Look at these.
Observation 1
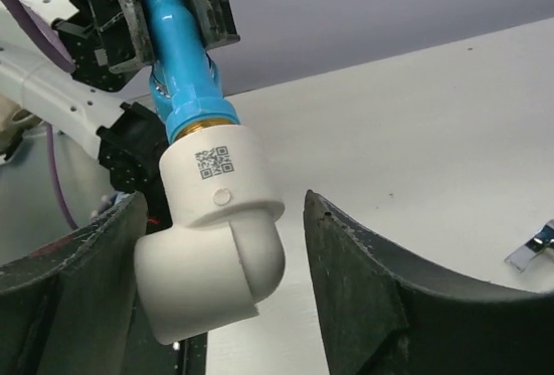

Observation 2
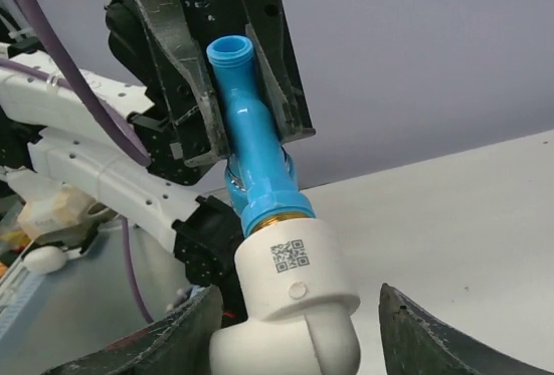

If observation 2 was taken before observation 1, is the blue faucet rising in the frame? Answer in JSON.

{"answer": "yes"}

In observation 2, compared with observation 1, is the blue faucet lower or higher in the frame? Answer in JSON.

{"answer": "lower"}

